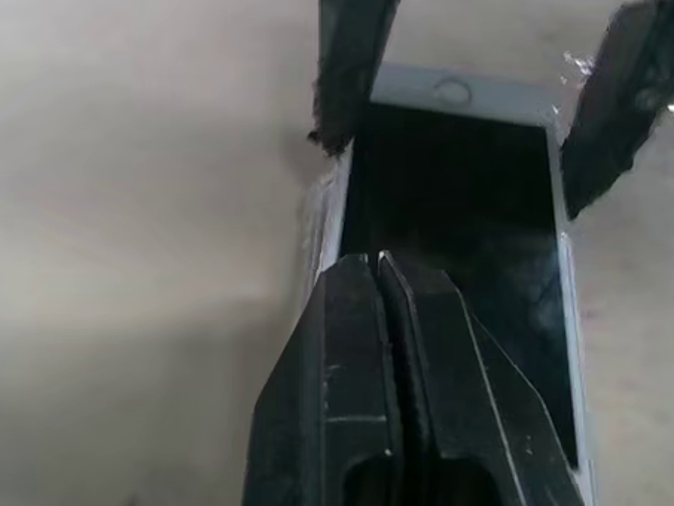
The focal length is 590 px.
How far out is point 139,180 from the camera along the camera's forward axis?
153 mm

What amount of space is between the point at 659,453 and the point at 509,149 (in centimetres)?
7.6

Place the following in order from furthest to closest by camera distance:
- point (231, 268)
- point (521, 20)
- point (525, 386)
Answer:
point (521, 20) > point (231, 268) > point (525, 386)

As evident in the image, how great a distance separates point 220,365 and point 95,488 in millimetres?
34

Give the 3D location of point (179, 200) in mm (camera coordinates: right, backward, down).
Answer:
(-41, -151, -14)

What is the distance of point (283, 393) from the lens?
0.213 ft

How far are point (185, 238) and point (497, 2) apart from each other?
14.8 centimetres

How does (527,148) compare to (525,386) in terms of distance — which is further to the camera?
(527,148)

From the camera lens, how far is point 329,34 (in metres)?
0.127

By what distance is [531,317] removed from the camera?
12.5 cm

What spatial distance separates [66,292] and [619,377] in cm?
12.7

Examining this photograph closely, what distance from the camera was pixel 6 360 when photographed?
123mm

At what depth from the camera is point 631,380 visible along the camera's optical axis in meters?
0.132

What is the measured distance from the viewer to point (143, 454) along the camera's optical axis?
114 mm

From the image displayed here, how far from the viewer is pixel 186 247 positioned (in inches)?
5.60

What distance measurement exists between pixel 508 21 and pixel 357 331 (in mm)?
176

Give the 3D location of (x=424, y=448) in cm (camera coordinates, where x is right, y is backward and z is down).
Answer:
(0.9, -5.8, 1.9)

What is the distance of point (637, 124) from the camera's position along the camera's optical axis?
0.417 ft

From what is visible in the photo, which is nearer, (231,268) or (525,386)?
(525,386)

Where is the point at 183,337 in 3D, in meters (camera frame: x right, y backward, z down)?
(-0.034, -0.129, 0.019)

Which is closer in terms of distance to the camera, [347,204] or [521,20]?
[347,204]

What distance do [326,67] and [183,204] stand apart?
0.168 feet

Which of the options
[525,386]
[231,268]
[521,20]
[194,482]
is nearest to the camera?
[525,386]
